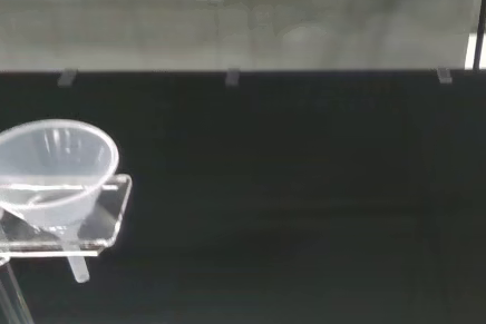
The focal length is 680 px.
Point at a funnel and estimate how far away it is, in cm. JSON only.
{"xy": [44, 170], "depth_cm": 48.2}
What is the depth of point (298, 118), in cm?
90.5
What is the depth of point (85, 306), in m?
0.647
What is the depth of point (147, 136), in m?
0.867
